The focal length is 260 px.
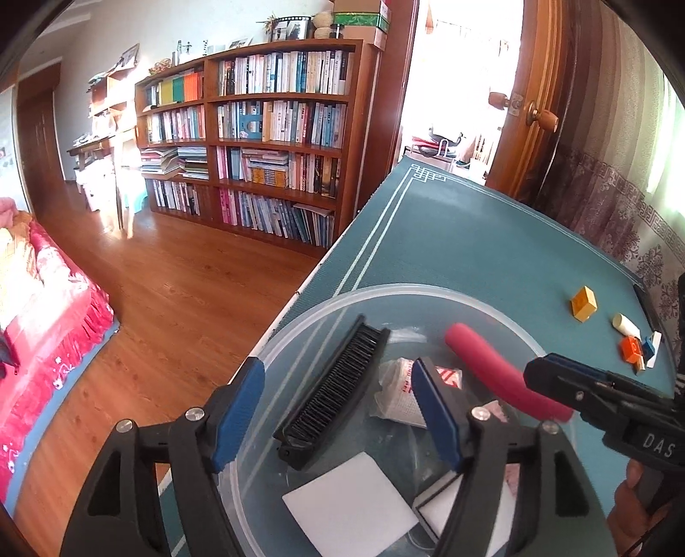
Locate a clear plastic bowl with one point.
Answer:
(385, 291)

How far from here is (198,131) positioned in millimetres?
1132

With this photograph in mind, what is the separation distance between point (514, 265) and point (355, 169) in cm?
99.9

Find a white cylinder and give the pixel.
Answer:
(626, 324)

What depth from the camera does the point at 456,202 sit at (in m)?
0.373

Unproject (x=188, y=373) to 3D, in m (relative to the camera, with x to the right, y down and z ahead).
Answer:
(-0.549, 0.296, 0.822)

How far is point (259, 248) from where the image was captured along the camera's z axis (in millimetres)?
1388

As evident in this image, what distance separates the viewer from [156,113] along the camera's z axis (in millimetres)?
1113

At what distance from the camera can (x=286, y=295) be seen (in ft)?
3.816

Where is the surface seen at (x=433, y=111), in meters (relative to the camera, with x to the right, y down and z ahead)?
(1.027, -1.956, 2.196)

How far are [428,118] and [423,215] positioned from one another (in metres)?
2.772

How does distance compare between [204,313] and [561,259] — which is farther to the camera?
[204,313]

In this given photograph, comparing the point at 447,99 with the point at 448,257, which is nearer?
the point at 448,257

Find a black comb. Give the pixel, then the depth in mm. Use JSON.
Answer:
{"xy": [334, 394], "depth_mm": 141}

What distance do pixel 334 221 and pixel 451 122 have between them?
2173 millimetres

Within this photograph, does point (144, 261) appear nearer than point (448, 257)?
No

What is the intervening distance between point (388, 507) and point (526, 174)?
2.914ft

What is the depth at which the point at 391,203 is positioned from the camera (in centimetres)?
33.9

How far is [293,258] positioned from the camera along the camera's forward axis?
53.31 inches

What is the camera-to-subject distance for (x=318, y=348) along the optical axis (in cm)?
15.9
